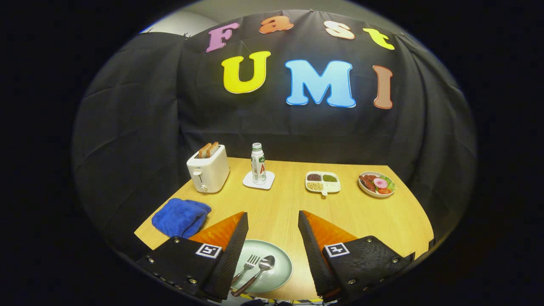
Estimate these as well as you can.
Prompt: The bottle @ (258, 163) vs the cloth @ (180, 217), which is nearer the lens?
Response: The cloth

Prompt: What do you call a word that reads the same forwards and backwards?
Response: A palindrome

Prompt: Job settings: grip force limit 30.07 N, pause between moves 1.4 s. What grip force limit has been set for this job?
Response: 30.07 N

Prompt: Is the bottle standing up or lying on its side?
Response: The bottle is standing upright.

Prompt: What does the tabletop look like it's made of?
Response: It looks like light-coloured wood.

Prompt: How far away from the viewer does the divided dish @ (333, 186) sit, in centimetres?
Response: 65.8 centimeters

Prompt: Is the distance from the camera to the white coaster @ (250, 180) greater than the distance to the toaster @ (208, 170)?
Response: Yes

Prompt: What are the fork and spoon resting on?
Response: They are resting on the pale green plate between the gripper's jaws.

